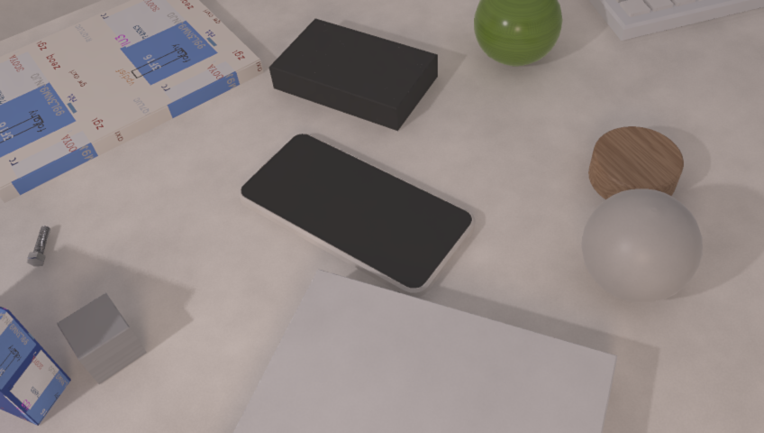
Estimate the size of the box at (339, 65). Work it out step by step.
Actual size: about 10.8 cm
Edge pixels: (286, 48), (424, 94)
Apparent size = sqrt((424 - 286)^2 + (94 - 48)^2) = 145 px
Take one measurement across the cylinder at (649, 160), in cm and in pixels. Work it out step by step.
Actual size: about 5.6 cm
Edge pixels: (590, 164), (683, 159)
Apparent size = sqrt((683 - 590)^2 + (164 - 159)^2) = 93 px
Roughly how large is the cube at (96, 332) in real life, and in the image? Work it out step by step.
Actual size: about 3.9 cm
Edge pixels: (81, 309), (121, 369)
Apparent size = sqrt((121 - 81)^2 + (369 - 309)^2) = 72 px
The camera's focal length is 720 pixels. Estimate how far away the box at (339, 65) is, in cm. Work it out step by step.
Distance = focal length * actual size / apparent size = 720 * 10.8 / 145 = 53.6 cm
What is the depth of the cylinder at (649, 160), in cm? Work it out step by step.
Distance = focal length * actual size / apparent size = 720 * 5.6 / 93 = 43.4 cm
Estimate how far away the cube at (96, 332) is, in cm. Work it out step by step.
Distance = focal length * actual size / apparent size = 720 * 3.9 / 72 = 39.0 cm
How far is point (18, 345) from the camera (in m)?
0.346
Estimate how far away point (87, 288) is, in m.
0.430
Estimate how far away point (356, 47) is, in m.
0.522
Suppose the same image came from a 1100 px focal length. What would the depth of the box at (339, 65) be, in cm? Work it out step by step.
Distance = focal length * actual size / apparent size = 1100 * 10.8 / 145 = 81.9 cm
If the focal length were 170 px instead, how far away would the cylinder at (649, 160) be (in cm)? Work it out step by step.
Distance = focal length * actual size / apparent size = 170 * 5.6 / 93 = 10.2 cm
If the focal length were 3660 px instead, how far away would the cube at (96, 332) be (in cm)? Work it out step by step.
Distance = focal length * actual size / apparent size = 3660 * 3.9 / 72 = 198.2 cm
